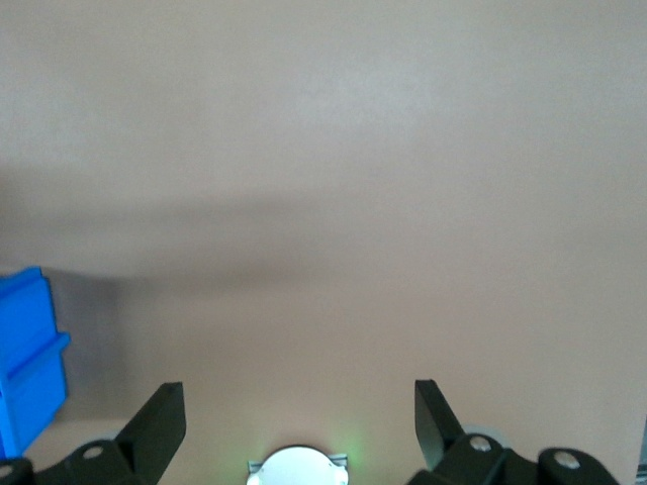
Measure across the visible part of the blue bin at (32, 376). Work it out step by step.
True size ≈ 25.5 cm
Opposite edges: (34, 268), (34, 439)
Size in the image = 439 - 268 = 171 px
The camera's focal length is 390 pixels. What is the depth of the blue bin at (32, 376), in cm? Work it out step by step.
Distance = focal length * true size / size in the image = 390 * 25.5 / 171 = 58.2 cm
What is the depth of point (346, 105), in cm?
57.7
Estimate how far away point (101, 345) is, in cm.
66.0
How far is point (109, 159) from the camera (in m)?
0.58
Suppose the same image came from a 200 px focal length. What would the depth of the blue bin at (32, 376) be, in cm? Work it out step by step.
Distance = focal length * true size / size in the image = 200 * 25.5 / 171 = 29.8 cm
